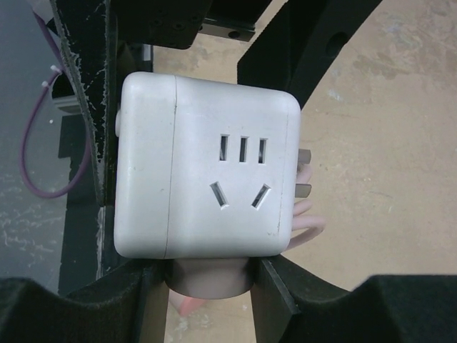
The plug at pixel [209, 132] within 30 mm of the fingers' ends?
No.

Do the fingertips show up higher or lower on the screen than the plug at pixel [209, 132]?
Lower.

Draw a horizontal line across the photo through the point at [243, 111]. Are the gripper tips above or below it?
Below.

